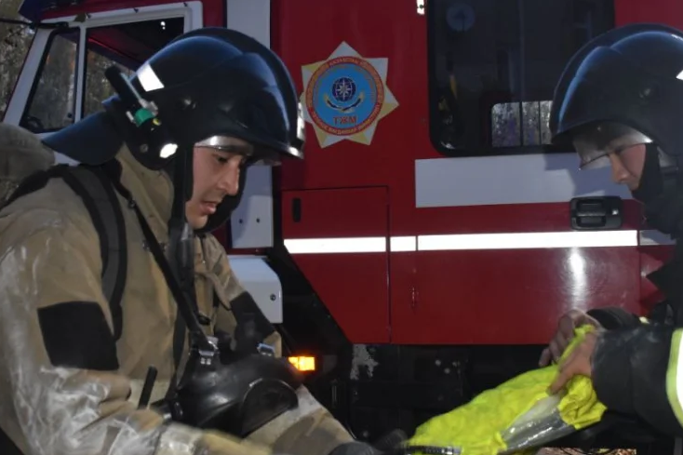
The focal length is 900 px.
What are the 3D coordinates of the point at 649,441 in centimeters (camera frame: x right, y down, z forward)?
(133, 92, 382)

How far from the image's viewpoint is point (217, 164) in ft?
6.84

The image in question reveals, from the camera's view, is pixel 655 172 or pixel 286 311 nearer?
pixel 655 172

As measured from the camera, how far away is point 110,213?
190 centimetres

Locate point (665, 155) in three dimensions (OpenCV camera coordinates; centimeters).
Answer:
(82, -18, 227)

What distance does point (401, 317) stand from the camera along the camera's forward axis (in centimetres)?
408

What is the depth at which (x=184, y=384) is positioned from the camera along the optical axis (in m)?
1.92

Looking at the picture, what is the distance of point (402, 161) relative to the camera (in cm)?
415

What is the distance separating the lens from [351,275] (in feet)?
13.6

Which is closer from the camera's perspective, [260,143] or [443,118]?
[260,143]

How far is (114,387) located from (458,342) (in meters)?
2.50

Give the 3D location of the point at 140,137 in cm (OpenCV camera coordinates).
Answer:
(-43, -20, 199)

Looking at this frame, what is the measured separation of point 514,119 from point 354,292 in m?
1.08

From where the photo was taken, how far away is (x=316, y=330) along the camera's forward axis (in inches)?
167

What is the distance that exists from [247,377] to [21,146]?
1.62 meters

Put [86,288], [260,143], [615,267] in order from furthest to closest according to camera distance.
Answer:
[615,267] > [260,143] > [86,288]

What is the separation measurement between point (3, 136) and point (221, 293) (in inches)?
50.4

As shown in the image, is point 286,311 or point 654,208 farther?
point 286,311

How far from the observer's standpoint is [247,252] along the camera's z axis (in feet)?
14.2

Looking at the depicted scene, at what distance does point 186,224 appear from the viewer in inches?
80.7

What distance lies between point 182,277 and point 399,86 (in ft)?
7.79

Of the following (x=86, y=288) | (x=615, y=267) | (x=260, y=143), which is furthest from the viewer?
(x=615, y=267)

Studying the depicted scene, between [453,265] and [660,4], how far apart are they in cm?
147
